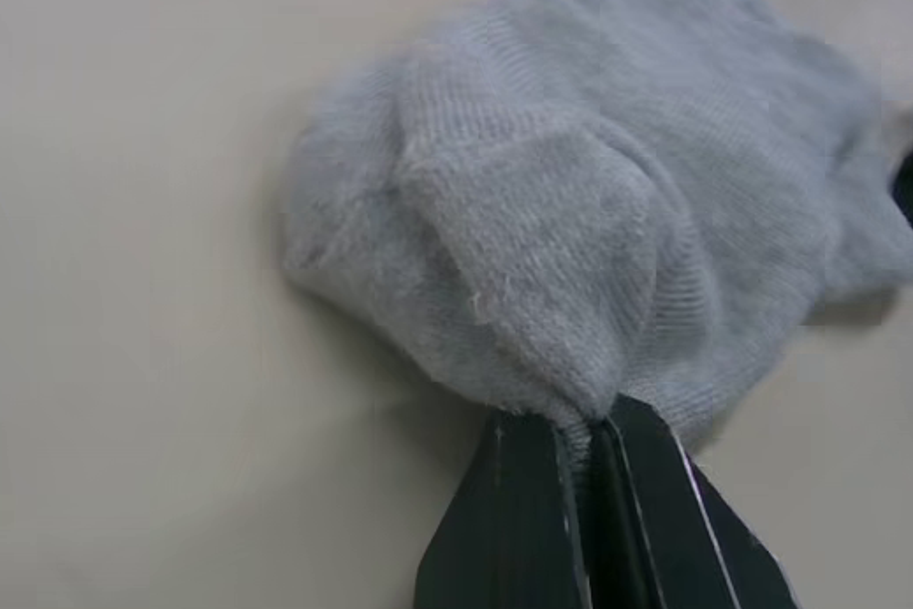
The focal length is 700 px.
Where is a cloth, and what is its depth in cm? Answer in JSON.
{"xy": [595, 194], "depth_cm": 8.8}
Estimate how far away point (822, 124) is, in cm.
16.0
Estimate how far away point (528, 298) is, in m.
0.082
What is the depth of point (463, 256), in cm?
8.4
